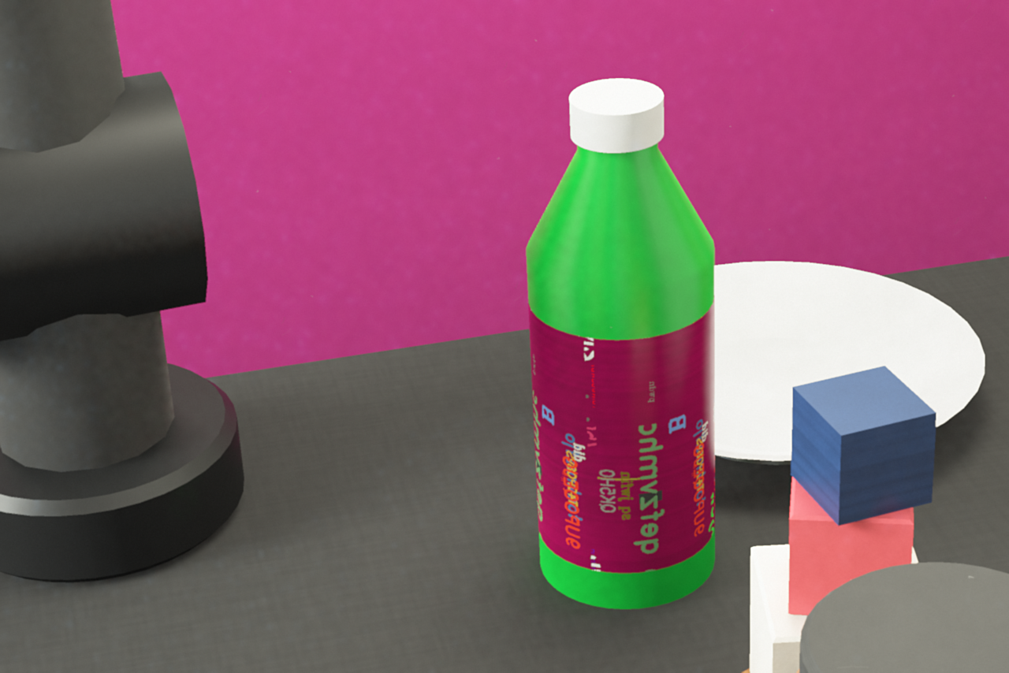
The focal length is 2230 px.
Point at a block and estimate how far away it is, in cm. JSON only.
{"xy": [862, 444], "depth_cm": 58.1}
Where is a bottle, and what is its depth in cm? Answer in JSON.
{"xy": [623, 363], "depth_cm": 72.4}
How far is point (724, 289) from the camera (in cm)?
94.2
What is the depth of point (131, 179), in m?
0.753
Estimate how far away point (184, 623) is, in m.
0.775
